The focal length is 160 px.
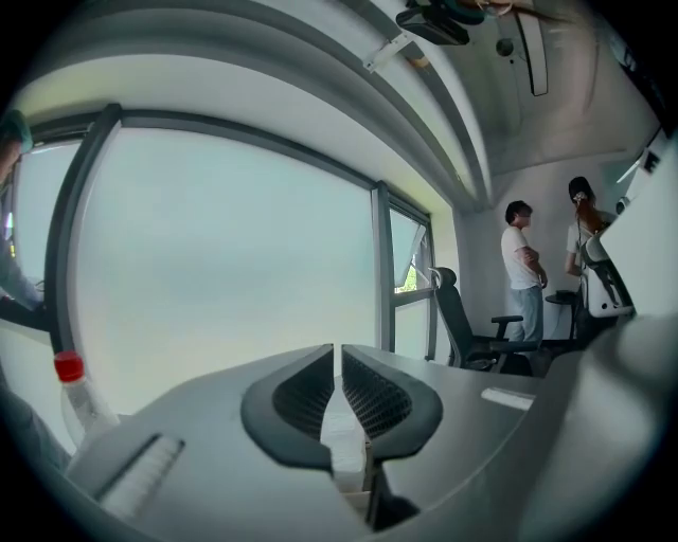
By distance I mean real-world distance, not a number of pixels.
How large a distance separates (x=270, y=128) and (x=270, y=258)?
64.1 centimetres

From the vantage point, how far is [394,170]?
95.8 cm

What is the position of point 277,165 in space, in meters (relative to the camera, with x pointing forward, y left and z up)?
(0.708, 0.319, 0.534)

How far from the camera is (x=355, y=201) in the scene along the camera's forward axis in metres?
1.055

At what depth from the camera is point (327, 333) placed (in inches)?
33.04

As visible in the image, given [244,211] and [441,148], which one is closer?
[244,211]

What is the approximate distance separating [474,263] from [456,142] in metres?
1.937

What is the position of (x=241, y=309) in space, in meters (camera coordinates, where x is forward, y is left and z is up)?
(0.579, 0.398, -0.166)

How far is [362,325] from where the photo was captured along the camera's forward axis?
1.017 metres

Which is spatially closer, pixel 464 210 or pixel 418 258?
pixel 418 258

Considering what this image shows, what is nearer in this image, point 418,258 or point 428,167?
point 428,167

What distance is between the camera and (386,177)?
1041 mm

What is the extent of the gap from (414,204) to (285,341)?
1600mm

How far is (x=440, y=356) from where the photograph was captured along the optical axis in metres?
1.495

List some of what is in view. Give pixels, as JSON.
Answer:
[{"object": "bottle", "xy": [71, 386]}]

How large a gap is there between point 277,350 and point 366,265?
744 mm

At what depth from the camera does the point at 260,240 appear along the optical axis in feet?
2.130

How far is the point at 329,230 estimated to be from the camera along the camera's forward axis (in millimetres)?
898
